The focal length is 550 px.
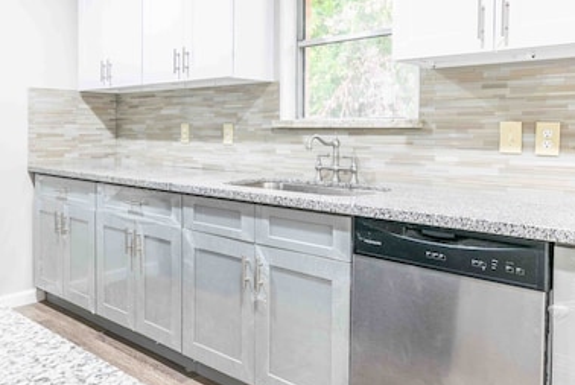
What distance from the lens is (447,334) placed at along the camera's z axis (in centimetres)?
172

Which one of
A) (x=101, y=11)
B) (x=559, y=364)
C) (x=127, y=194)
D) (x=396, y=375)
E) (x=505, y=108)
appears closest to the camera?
(x=559, y=364)

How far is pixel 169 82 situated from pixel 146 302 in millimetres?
1199

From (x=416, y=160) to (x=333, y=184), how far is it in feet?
1.30

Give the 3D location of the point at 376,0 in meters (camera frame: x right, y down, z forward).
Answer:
(0.44, -0.94, 2.66)

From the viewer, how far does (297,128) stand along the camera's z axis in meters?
2.86

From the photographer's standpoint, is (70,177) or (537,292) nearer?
(537,292)

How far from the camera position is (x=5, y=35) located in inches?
130

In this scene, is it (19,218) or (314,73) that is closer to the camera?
(314,73)

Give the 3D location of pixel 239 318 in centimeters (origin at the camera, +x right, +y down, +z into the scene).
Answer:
(-20, 52, 233)

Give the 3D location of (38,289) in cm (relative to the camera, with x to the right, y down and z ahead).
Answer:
(-164, 64, 360)

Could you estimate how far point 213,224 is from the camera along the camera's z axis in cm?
237

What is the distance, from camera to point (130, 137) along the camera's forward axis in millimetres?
3863

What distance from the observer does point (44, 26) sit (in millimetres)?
3497

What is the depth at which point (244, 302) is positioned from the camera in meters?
2.30

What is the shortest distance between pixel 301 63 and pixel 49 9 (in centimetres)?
184

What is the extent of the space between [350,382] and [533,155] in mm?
1086

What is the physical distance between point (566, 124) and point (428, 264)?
0.82 m

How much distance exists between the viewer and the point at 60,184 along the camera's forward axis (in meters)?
3.30

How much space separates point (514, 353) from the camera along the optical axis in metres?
1.62

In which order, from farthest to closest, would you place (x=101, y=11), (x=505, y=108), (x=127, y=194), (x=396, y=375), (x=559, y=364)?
(x=101, y=11)
(x=127, y=194)
(x=505, y=108)
(x=396, y=375)
(x=559, y=364)

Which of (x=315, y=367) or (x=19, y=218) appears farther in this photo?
(x=19, y=218)

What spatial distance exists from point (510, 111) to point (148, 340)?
2.04m
